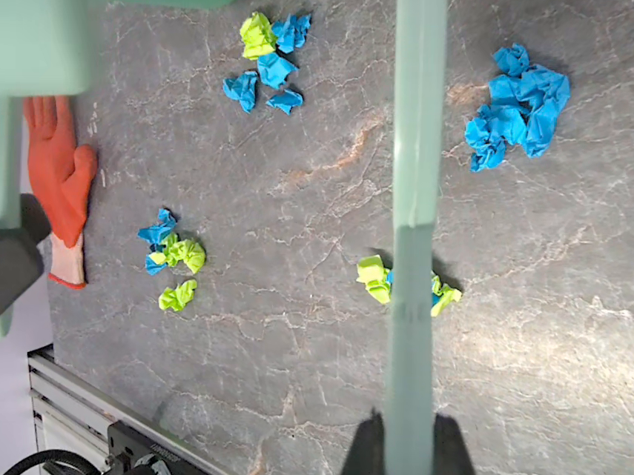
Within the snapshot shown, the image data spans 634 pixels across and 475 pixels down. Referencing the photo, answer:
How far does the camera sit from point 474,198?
0.869 feet

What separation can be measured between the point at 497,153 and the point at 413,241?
15.7cm

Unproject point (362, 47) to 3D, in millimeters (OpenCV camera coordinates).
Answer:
(29, -110, 296)

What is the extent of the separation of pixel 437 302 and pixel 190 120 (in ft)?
0.858

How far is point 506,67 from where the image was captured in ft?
0.753

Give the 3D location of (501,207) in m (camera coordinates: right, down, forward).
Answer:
(0.100, -0.015, 0.254)

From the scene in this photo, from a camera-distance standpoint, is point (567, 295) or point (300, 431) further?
point (300, 431)

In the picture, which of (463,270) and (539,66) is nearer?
(539,66)

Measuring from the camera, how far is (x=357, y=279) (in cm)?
31.7

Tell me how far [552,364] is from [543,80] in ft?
0.451

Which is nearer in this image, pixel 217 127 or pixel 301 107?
pixel 301 107

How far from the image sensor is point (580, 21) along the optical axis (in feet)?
0.678

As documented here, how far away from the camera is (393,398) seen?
0.296 feet

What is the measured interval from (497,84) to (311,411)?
0.867 feet

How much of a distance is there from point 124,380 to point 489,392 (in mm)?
434

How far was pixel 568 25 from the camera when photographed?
0.211m

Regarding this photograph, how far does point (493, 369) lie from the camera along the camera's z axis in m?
0.278

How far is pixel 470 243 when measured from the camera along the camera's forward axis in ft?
0.893

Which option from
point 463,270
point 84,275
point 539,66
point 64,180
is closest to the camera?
point 539,66

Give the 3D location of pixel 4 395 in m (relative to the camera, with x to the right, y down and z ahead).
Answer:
(-0.398, 0.186, 0.775)

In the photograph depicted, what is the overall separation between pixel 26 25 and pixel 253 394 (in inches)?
14.64

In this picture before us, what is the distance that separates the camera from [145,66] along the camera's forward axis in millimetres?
465

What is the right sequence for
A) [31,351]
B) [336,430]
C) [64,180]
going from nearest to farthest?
[336,430] < [64,180] < [31,351]
